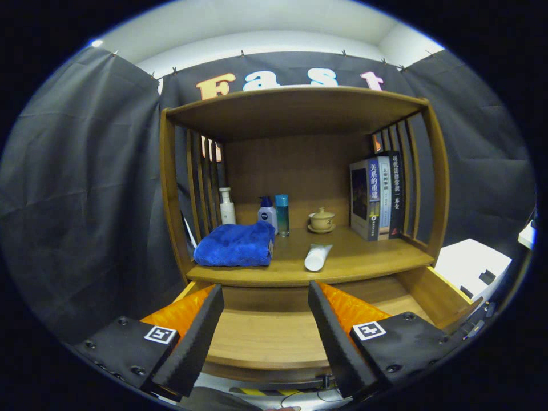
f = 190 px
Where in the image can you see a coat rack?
No coat rack in view, so I can't say.
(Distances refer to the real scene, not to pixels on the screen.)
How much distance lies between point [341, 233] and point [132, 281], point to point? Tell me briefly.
Just about 1117 millimeters.
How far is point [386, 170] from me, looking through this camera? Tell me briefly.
The depth is 427 millimeters.
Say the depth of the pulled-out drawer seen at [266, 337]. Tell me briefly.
Depth: 280 millimeters.
